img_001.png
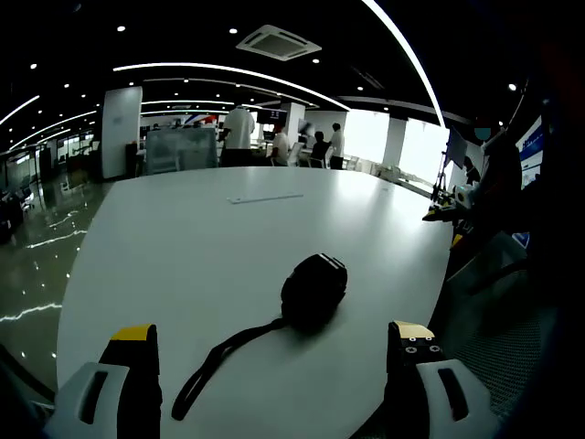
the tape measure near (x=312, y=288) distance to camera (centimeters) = 21
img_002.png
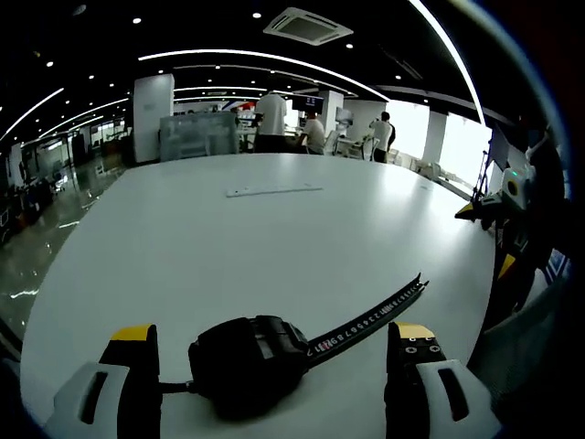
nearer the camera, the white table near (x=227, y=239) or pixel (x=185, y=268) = pixel (x=185, y=268)
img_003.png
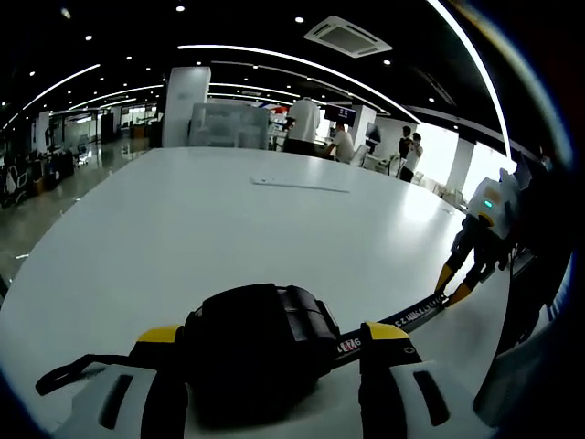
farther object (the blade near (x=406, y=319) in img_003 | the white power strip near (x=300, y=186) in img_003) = white power strip
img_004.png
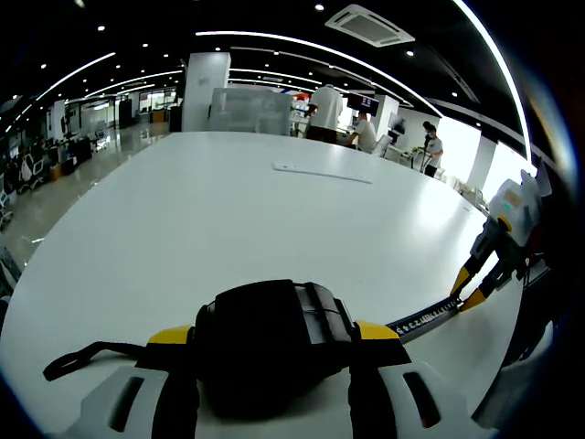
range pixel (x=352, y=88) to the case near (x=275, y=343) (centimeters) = 738
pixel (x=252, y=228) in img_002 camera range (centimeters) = 35
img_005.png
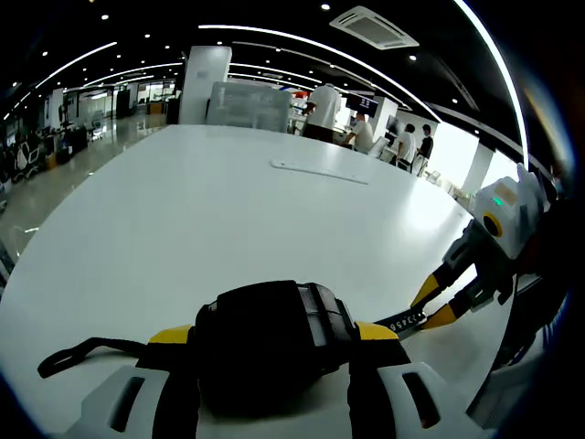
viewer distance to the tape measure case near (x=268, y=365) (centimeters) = 6
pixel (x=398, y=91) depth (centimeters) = 383
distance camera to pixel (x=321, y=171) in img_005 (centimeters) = 49
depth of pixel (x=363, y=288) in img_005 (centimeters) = 20
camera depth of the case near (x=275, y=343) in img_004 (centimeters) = 6
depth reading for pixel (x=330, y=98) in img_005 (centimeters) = 223
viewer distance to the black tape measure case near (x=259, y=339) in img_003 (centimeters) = 7
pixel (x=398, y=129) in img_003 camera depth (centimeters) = 496
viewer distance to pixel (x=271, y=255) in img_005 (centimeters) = 21
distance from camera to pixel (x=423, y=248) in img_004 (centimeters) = 28
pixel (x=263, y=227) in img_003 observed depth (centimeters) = 29
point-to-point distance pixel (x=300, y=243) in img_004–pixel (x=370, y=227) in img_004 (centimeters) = 14
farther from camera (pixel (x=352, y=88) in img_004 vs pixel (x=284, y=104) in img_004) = pixel (x=352, y=88) in img_004
